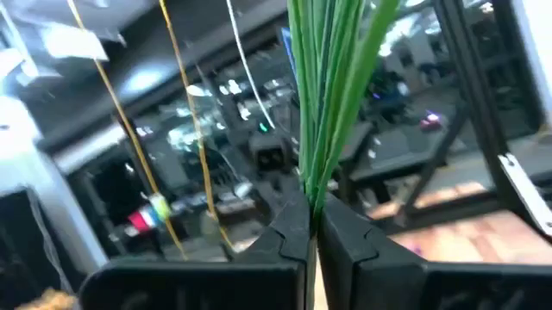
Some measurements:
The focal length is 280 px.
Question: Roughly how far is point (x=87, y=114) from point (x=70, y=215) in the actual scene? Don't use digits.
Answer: One hundred forty-two centimetres.

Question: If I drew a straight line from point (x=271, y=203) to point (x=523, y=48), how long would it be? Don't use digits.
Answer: Three hundred fifty-one centimetres.

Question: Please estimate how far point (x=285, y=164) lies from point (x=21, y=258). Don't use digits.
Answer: Four hundred nine centimetres.

